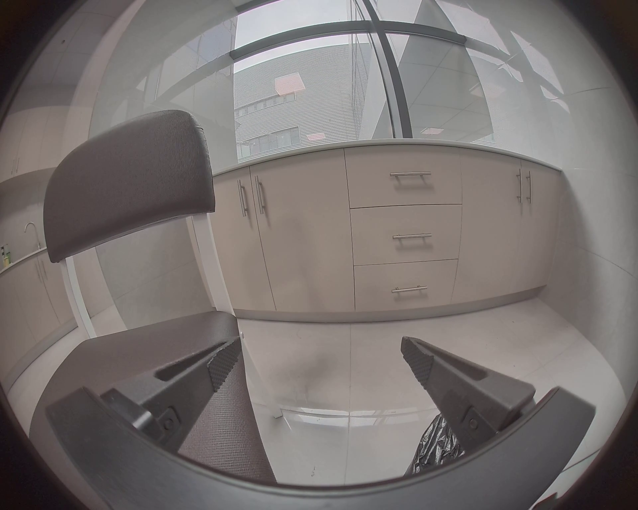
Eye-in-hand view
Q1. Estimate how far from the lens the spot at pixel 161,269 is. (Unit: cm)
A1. 58.7 cm or so.

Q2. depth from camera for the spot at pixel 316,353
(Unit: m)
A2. I'd say 0.670 m.

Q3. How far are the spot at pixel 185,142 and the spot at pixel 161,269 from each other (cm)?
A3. About 66.1 cm apart.

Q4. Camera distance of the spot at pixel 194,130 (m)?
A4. 0.200 m or so.

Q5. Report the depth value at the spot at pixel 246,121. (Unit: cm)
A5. Its depth is about 112.6 cm.

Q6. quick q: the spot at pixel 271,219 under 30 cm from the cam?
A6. No

